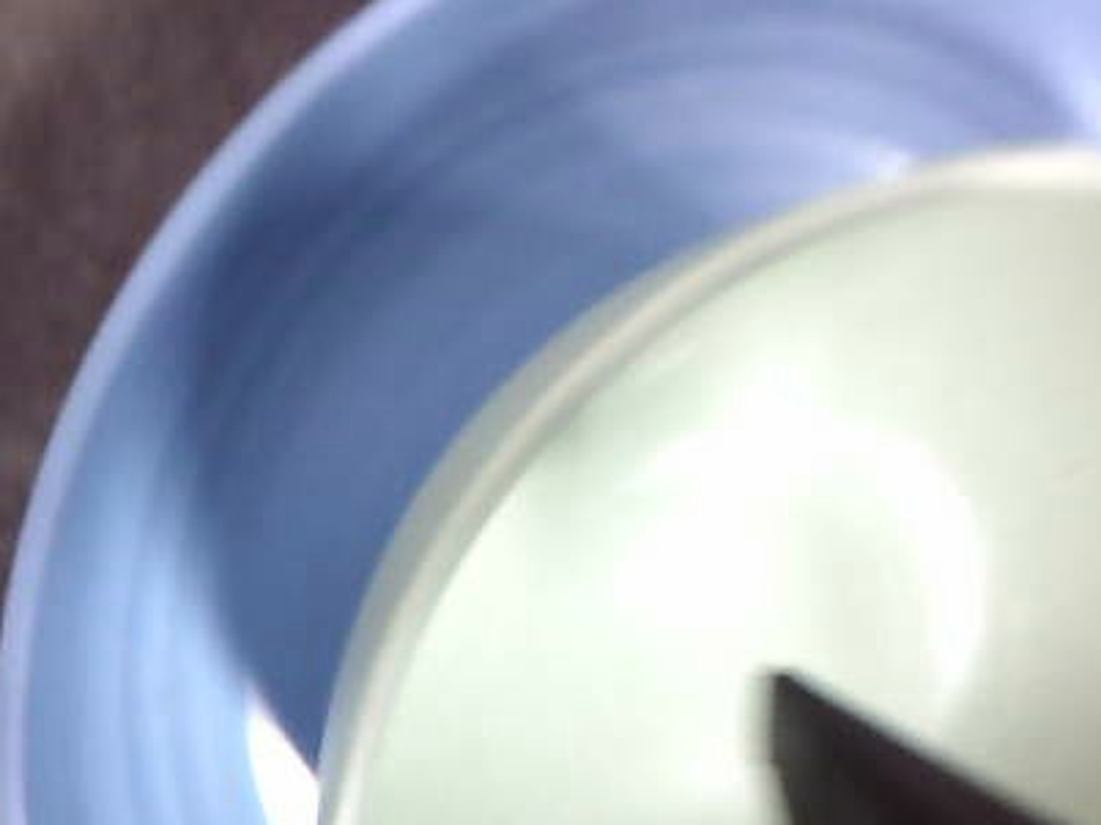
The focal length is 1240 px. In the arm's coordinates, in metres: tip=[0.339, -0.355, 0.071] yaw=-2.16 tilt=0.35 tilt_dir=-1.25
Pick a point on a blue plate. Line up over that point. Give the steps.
Blue plate: pixel (713, 37)
Going straight down, the gripper lands at: (355, 671)
Gap right in the picture ≈ 0.050 m
Gap up in the picture ≈ 0.073 m
Picture right, in the arm's axes = (cos(yaw), sin(yaw)) = (cos(-2.16), sin(-2.16)) = (-0.556, -0.831)
Picture up, in the arm's axes = (-sin(yaw), cos(yaw)) = (0.831, -0.556)
Move = gap right * picture right + gap up * picture up = 0.050 * (-0.556, -0.831) + 0.073 * (0.831, -0.556) = (0.033, -0.082) m
Goal = tip + move = (0.339, -0.355) + (0.033, -0.082) = (0.372, -0.437) m
Distance to move = sqrt(0.033^2 + (-0.082)^2) = 0.088 m
Lined up to begin with (within 0.02 m)? 0.088 >= 0.02, so no
